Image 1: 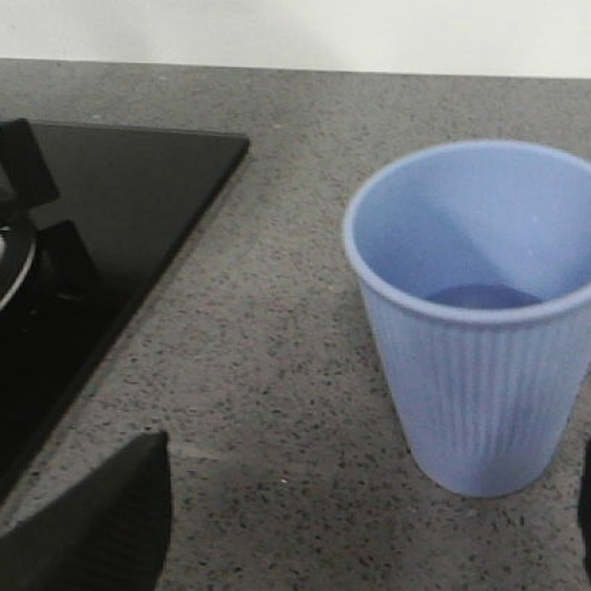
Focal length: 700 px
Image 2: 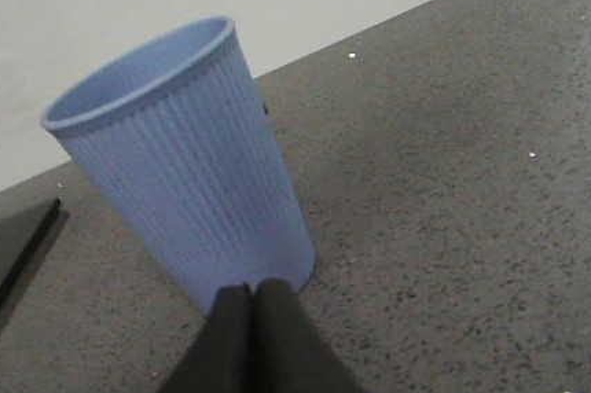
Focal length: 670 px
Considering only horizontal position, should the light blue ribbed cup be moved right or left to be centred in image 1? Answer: left
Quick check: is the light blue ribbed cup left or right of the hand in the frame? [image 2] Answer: left
